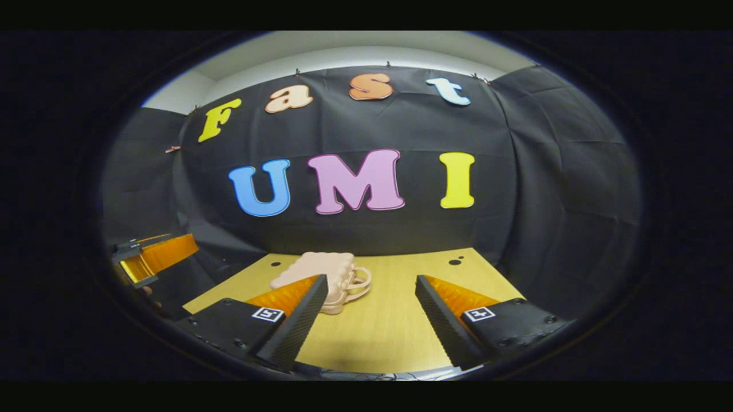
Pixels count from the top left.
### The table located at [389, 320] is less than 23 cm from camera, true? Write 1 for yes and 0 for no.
0

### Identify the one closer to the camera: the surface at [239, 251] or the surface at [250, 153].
The surface at [250, 153] is in front.

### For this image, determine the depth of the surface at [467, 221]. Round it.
Somewhere near 76 cm.

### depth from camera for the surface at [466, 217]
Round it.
It's 76 cm away.

